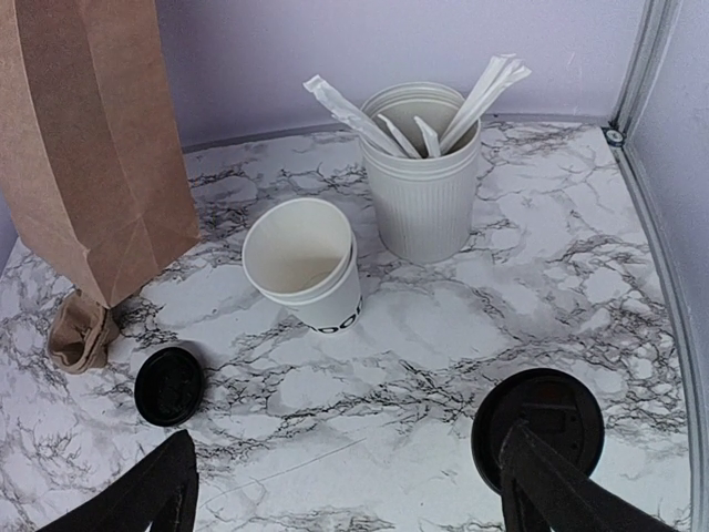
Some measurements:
- Between the surface at (299, 146) and the surface at (218, 420), what's closest to the camera?
- The surface at (218, 420)
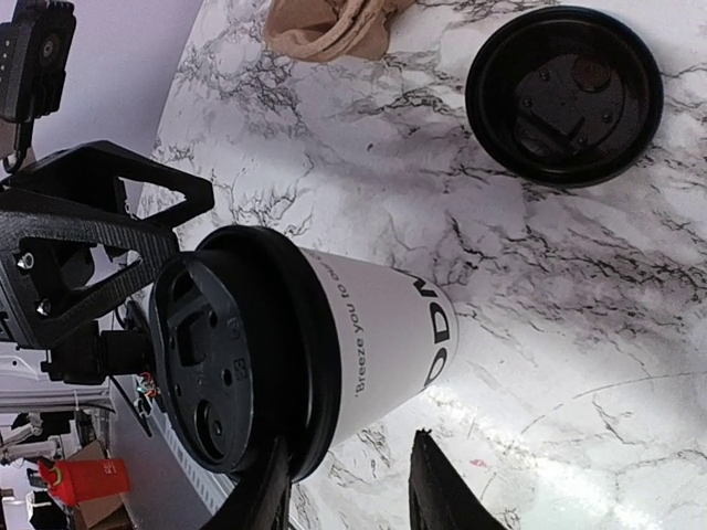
- Between the surface at (593, 499) and the surface at (264, 474), what's closest to the camera?
- The surface at (264, 474)
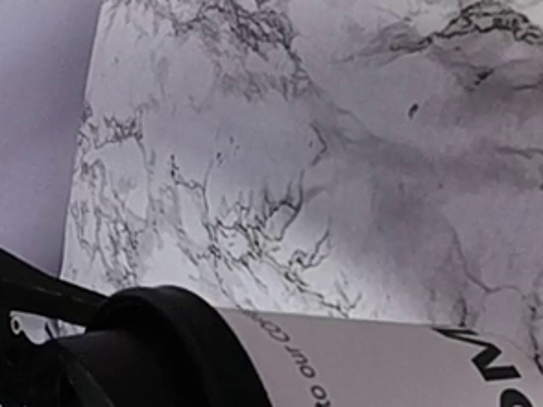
- Between the surface at (333, 21) and the surface at (63, 150), what's closest to the camera?
- The surface at (333, 21)
